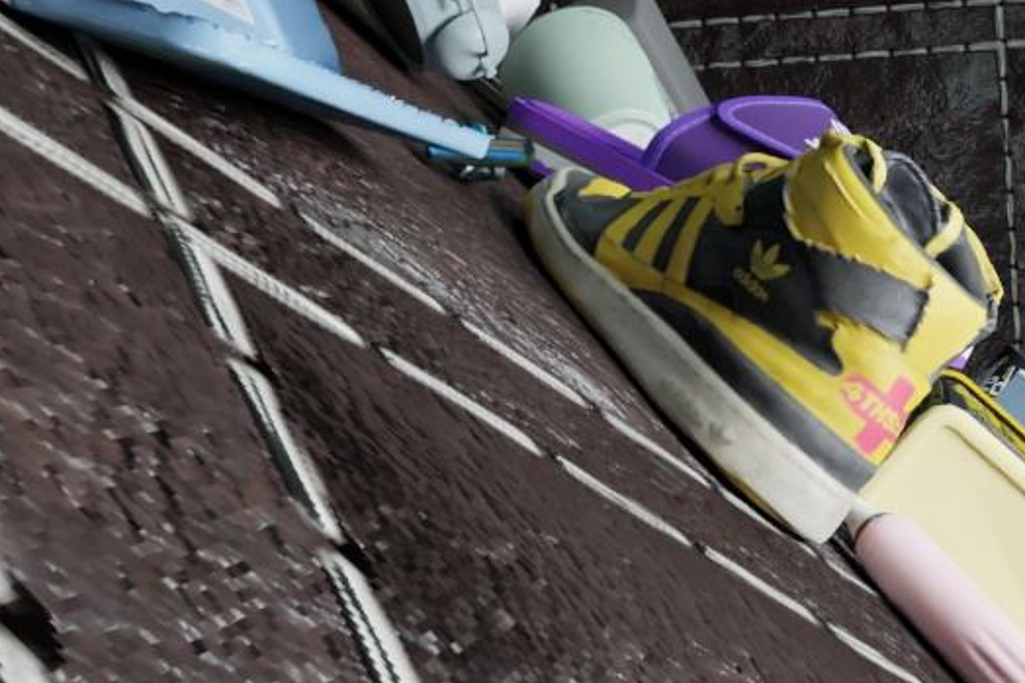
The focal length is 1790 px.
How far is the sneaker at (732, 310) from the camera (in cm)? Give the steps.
Edges: (534, 183), (853, 506)
True size across the line of sight: about 17.1 cm
Size in pixels = sqrt((853 - 534)^2 + (506 - 183)^2) = 454 px
Depth = focal length * true size / size in pixels = 1790 * 17.1 / 454 = 67.4 cm
